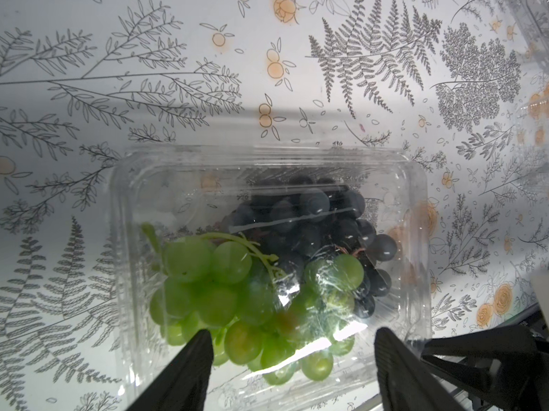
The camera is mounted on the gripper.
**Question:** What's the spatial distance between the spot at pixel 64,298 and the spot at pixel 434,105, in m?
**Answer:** 0.337

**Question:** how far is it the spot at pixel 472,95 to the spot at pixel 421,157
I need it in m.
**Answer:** 0.101

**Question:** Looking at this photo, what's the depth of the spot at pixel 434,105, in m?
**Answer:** 0.235

